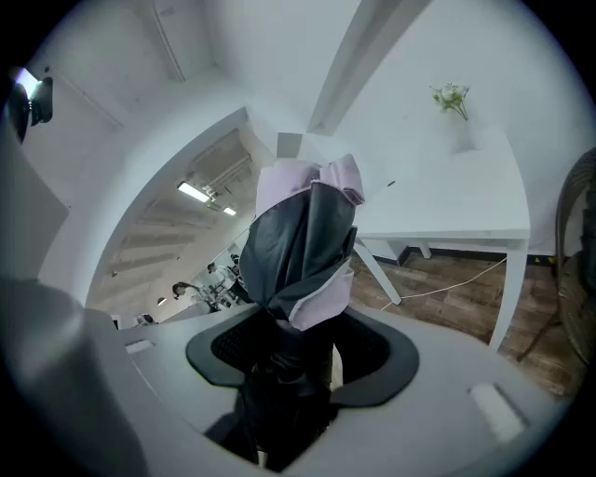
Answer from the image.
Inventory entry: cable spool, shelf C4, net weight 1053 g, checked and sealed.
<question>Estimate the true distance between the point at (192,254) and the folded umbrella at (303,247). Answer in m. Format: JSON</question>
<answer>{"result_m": 6.79}</answer>
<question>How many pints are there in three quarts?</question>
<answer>There are six pints in three quarts.</answer>
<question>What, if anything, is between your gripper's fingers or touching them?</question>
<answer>A folded black-and-pink fabric item, apparently an umbrella</answer>
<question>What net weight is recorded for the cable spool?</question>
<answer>The recorded net weight is 1053 g.</answer>
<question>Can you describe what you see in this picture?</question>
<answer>A wide, round fisheye view shows a black-and-pink folded fabric bundle in front of dark gripper fingers, with a white table with flowers to the right and people in a bright room in the background.</answer>
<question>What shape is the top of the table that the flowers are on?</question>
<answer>Roughly rectangular</answer>
